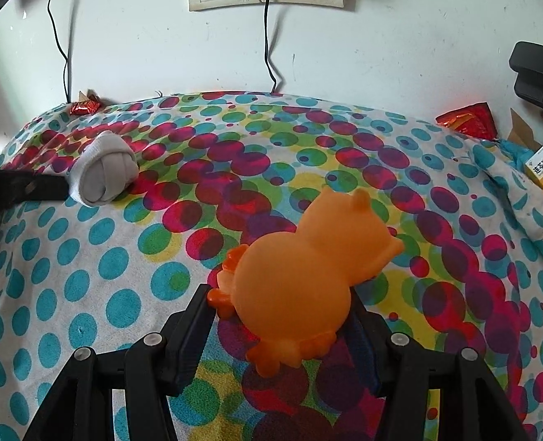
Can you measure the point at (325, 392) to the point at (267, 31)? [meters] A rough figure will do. 0.32 metres
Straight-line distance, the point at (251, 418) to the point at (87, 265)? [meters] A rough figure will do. 0.14 metres
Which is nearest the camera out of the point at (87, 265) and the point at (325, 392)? the point at (325, 392)
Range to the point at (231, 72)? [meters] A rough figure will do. 0.27 metres
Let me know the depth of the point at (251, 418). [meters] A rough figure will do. 0.09 metres
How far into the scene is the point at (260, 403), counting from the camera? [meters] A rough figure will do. 0.09 metres
